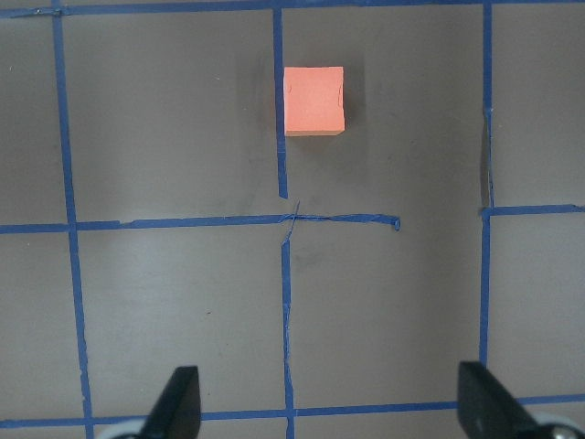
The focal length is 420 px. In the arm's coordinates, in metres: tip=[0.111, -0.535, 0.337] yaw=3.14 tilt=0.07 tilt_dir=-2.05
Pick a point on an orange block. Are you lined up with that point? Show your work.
Orange block: at (313, 89)
Spot straight below the gripper: (297, 258)
Gap right in the image ≈ 0.019 m
Gap up in the image ≈ 0.179 m
Image right, in the arm's axes = (cos(yaw), sin(yaw)) = (cos(3.14), sin(3.14)) = (-1.000, 0.002)
Image up, in the arm's axes = (-sin(yaw), cos(yaw)) = (-0.002, -1.000)
Move = gap right * image right + gap up * image up = 0.019 * (-1.000, 0.002) + 0.179 * (-0.002, -1.000) = (-0.019, -0.179) m
Target = tip + move = (0.111, -0.535) + (-0.019, -0.179) = (0.092, -0.714) m
Length of the move = sqrt((-0.019)^2 + (-0.179)^2) = 0.180 m
Lined up (within 0.02 m)? 0.180 >= 0.02, so no
